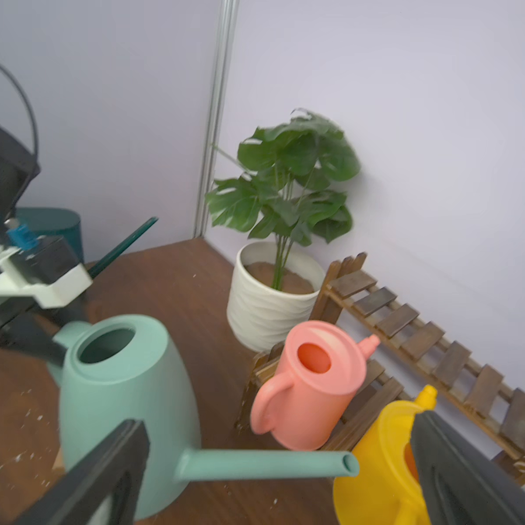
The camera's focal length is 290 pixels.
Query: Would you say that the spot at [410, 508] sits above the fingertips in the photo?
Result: No.
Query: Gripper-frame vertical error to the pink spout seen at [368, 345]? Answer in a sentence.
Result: In the gripper's own frame, the vertical correction needed to align with the pink spout seen at [368, 345] is 6.8 inches down.
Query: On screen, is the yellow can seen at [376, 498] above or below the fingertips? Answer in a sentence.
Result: In the image, the yellow can seen at [376, 498] is below the fingertips.
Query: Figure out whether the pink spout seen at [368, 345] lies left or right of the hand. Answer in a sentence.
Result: Pretty sure it's right.
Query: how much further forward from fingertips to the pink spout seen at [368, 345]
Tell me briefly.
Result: 9.5 inches from the fingertips.
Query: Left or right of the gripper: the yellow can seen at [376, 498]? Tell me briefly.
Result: Right for the yellow can seen at [376, 498].
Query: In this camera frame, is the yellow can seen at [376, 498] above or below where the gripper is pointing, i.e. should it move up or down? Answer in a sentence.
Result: The answer is down.
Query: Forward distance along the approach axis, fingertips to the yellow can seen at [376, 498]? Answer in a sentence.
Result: The yellow can seen at [376, 498] is 3.3 inches ahead.
